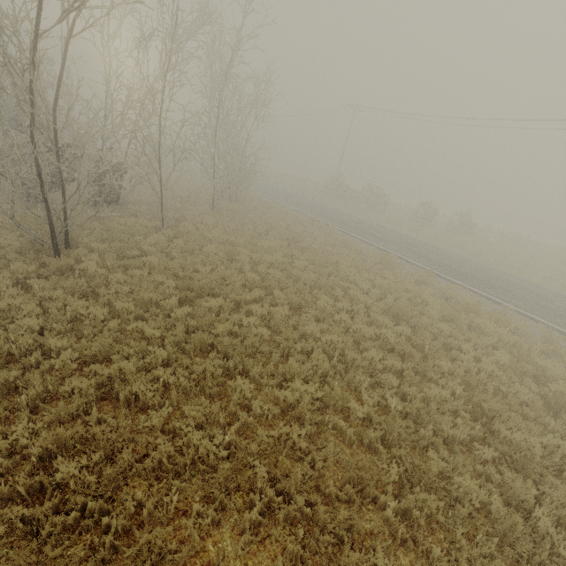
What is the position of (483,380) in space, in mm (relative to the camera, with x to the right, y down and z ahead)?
(5524, 2695, 7805)

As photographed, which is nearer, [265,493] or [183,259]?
[265,493]

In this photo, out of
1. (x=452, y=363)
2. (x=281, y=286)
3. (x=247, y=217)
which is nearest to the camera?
(x=452, y=363)

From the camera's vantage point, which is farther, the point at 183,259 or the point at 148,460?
the point at 183,259

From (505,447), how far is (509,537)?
70.9 inches

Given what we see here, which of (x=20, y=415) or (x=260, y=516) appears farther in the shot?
(x=20, y=415)

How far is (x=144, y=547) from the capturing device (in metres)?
3.39

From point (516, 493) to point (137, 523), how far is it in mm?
6237

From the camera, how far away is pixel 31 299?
7348mm

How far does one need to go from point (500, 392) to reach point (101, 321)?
11017mm

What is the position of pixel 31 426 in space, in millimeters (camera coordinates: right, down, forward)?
(-3963, 2263, 4457)

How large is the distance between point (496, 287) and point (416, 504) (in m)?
14.8

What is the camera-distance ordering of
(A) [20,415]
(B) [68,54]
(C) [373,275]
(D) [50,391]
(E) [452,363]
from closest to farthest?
(A) [20,415] → (D) [50,391] → (E) [452,363] → (C) [373,275] → (B) [68,54]

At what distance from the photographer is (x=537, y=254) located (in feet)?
93.0

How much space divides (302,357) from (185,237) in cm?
908

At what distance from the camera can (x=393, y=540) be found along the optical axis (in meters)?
4.21

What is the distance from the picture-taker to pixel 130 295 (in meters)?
8.59

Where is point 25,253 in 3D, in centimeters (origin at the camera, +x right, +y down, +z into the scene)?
(-897, -103, 985)

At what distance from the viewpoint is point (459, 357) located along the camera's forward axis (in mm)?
8695

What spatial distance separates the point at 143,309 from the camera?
7973 mm

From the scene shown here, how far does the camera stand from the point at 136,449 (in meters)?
4.73
